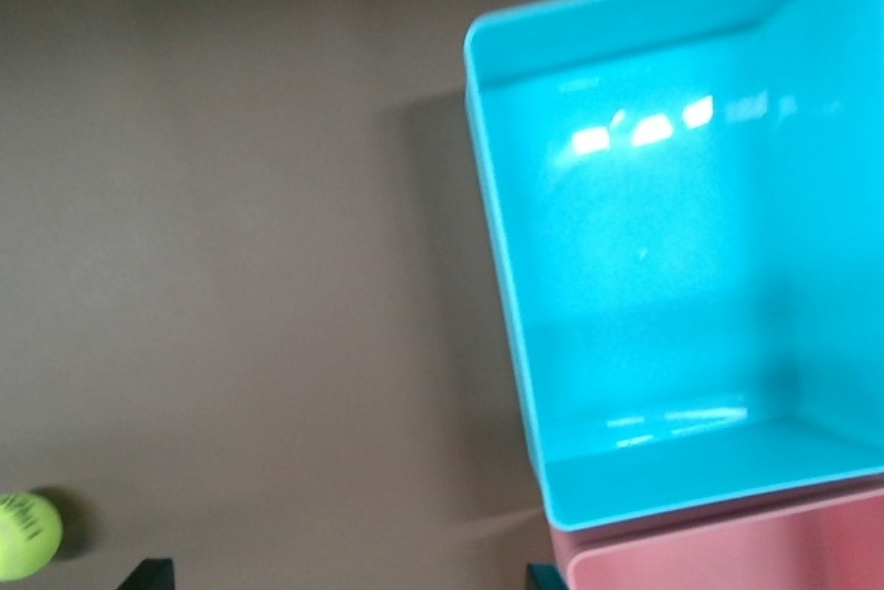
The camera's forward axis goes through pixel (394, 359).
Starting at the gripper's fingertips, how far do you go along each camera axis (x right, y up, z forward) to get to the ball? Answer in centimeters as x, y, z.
-28.5, -7.9, 29.4
